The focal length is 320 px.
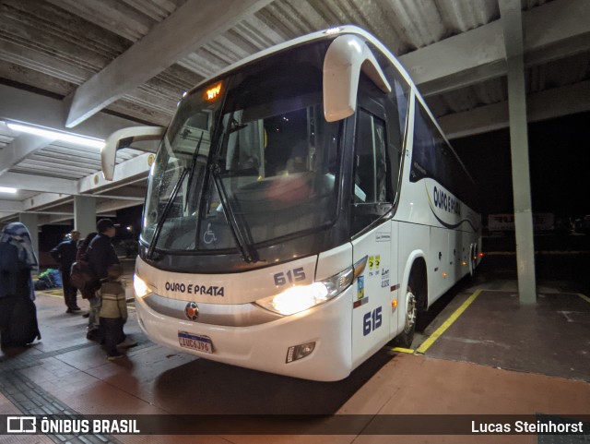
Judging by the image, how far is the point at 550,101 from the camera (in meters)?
9.85

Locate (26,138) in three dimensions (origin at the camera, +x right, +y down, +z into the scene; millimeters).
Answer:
(-7651, -2362, 9234)

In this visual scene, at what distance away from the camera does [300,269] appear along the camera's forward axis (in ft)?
8.02

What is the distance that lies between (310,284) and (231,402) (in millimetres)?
1622

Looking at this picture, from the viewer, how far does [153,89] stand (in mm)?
7641

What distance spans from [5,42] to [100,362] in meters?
5.58

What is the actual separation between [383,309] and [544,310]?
488cm

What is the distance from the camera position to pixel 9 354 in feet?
15.3

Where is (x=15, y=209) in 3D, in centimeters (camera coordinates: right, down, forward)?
(-1816, -84, 2105)

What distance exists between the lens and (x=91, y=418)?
9.65 feet

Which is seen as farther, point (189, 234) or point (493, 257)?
point (493, 257)

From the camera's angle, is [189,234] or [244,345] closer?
[244,345]

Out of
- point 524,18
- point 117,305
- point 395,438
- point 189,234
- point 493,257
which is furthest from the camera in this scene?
point 493,257

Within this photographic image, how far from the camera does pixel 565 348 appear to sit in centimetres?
411

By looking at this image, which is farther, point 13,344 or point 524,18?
point 524,18

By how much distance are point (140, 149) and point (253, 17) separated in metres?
6.19

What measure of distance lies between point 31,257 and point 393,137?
17.7 ft

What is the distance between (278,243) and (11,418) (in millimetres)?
3015

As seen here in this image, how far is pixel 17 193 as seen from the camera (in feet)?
60.3

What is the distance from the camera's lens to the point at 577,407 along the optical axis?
2.81 m

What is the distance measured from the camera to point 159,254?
312 centimetres

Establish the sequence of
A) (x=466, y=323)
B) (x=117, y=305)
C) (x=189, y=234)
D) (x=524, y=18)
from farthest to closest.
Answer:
(x=524, y=18)
(x=466, y=323)
(x=117, y=305)
(x=189, y=234)

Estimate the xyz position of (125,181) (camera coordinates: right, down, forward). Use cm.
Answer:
(-668, -160, 1280)
